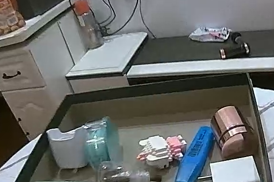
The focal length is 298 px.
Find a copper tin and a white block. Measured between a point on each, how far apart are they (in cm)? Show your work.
Copper tin: pixel (231, 129), depth: about 31.6 cm
White block: pixel (235, 174), depth: about 28.9 cm
Offset in the image plane: about 4.5 cm
Depth offset = 31.6 - 28.9 = 2.7 cm
Straight-line distance = sqrt(offset in the image plane^2 + depth offset^2) = sqrt(4.5^2 + 2.7^2) = 5.2 cm
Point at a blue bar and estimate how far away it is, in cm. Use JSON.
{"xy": [193, 150], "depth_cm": 34.2}
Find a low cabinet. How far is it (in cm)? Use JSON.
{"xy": [262, 61], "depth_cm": 107.0}
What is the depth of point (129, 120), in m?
0.450
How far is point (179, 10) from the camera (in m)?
1.394
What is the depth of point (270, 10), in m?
1.241
